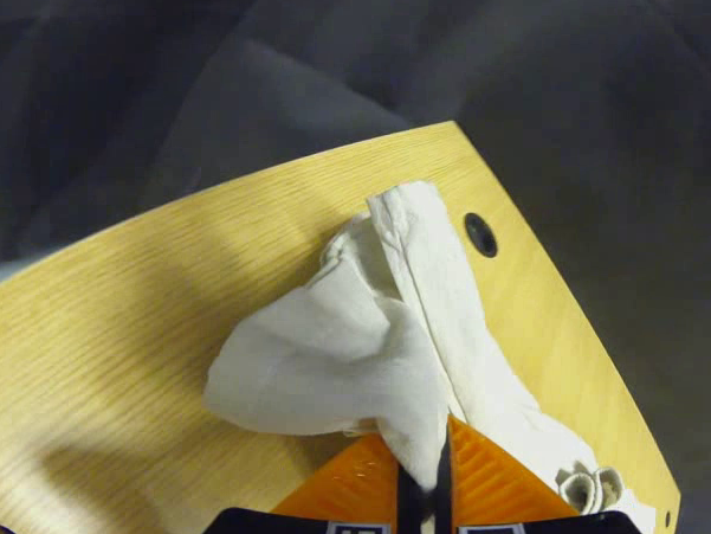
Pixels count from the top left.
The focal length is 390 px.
point (530,516) camera depth (inches): 3
depth to point (570,280) (inches): 17
point (270,461) range from camera (inches): 7
range to point (515,127) (inches): 14
point (545,213) behind point (134,420) (depth) (inches): 11
point (634,255) depth (from camera) (inches): 14
measured distance point (530,516) to point (545,213) (inches): 16
